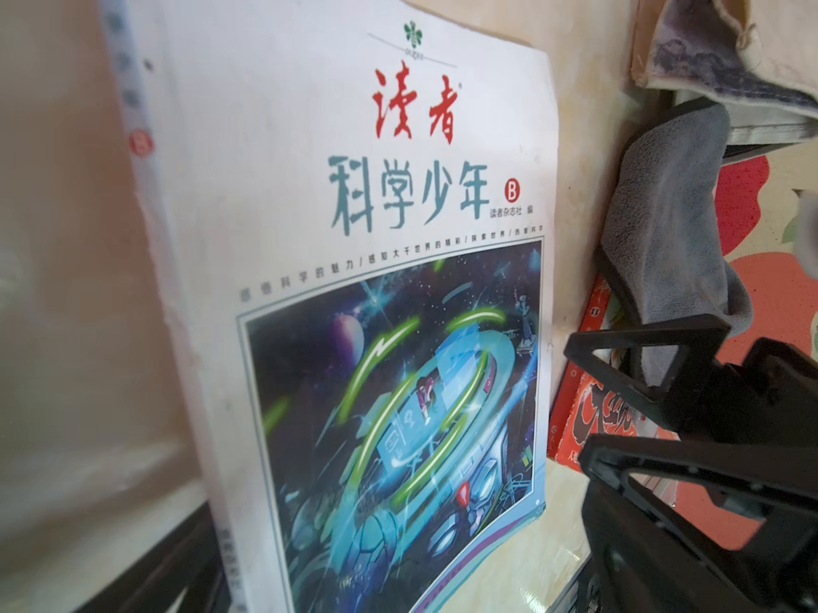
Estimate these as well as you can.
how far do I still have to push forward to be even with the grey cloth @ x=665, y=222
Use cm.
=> 20.3cm.
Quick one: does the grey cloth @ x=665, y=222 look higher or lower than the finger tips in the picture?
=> Higher.
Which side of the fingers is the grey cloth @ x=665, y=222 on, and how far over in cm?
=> 19.4cm right.
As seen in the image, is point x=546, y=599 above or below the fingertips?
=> Below.
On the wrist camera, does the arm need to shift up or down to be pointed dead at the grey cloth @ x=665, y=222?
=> Up.
